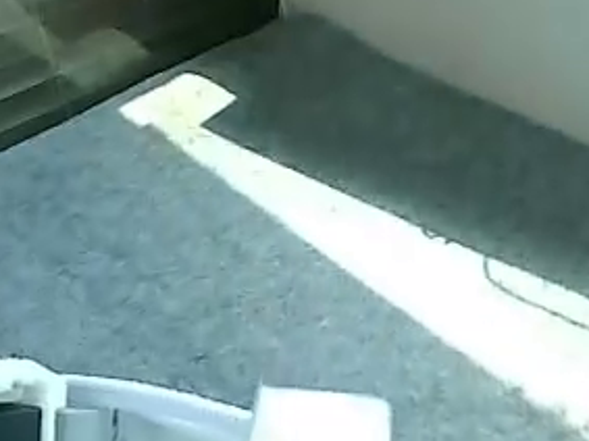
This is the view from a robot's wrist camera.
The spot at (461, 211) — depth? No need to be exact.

Approximately 0.56 meters

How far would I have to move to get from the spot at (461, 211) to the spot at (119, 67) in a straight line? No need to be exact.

Approximately 0.33 meters

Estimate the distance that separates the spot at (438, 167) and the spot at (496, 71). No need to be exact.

Approximately 0.09 meters

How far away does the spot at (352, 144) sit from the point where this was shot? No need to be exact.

Approximately 0.63 meters

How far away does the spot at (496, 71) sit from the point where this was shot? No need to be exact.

Approximately 0.64 meters

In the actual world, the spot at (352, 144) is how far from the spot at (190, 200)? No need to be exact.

Approximately 0.11 meters

